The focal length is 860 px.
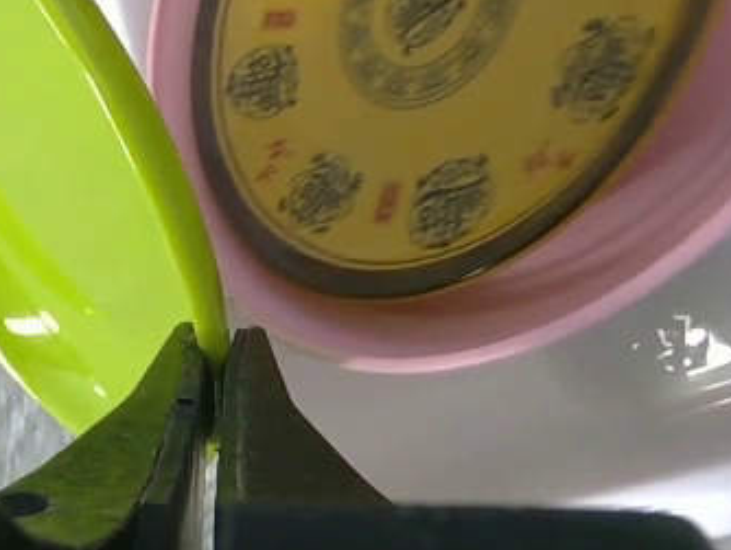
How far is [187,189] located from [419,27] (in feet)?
0.381

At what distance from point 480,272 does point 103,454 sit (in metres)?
0.115

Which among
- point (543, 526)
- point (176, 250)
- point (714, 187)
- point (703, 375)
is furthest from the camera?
point (703, 375)

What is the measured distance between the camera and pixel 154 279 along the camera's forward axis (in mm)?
165

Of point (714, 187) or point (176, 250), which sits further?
point (714, 187)

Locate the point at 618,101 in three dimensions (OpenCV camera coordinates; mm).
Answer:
(50, -35, 177)

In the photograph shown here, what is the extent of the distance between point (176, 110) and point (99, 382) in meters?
0.088

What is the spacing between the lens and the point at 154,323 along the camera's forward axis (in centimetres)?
17.4

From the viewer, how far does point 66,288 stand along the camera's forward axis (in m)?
0.198

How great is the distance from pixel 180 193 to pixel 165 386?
0.026 m

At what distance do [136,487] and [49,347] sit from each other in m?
0.143

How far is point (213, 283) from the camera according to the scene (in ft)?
0.401

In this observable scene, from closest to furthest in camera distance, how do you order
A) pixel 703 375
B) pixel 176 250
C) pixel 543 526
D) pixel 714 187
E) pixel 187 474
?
pixel 543 526 < pixel 187 474 < pixel 176 250 < pixel 714 187 < pixel 703 375

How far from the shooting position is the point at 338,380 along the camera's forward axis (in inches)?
10.13

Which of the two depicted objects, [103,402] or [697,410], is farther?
[697,410]

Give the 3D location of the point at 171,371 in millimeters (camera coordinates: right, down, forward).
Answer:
(-26, 13, 115)

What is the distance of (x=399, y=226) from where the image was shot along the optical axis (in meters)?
0.206

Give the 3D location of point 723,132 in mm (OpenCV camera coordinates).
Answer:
(62, -25, 159)

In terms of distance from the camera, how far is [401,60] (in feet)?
0.704

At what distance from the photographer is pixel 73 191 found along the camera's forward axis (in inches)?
6.84

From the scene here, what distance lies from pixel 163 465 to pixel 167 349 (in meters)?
0.043

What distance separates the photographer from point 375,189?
8.40 inches

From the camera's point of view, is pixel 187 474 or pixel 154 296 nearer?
pixel 187 474
